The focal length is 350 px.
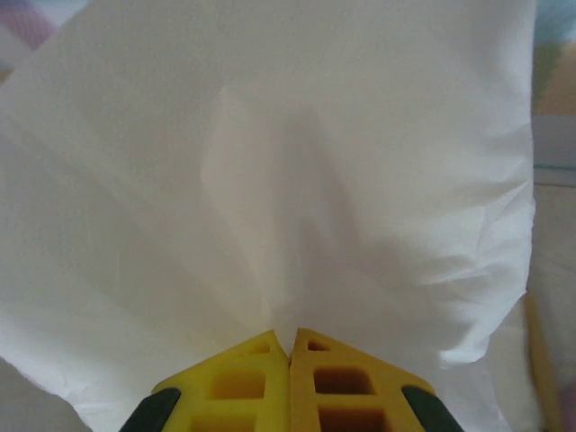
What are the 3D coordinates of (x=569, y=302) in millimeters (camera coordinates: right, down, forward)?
(287, 86, 352)

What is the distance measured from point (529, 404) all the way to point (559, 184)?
249 millimetres

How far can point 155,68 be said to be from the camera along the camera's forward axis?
0.104 meters

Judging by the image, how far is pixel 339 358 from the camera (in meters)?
0.073

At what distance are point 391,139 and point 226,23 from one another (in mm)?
59

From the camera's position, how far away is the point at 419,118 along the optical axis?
0.101 metres

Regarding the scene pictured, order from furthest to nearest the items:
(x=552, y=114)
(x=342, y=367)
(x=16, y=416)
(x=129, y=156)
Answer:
1. (x=16, y=416)
2. (x=552, y=114)
3. (x=129, y=156)
4. (x=342, y=367)

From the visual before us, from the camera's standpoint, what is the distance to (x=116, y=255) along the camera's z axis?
92mm

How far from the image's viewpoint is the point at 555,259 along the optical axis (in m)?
0.370

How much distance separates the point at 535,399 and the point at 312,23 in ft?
1.185

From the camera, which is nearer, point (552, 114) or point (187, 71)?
point (187, 71)

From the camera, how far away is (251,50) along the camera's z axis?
102mm

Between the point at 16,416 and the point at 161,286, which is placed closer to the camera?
the point at 161,286

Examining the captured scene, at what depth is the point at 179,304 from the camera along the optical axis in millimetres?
87

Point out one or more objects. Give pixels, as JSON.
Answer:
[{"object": "white paper napkin", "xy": [288, 180]}]

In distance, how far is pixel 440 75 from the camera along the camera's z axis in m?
0.103

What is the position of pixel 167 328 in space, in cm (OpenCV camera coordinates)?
(-2.9, 2.8, 8.7)

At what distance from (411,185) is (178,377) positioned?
75 millimetres
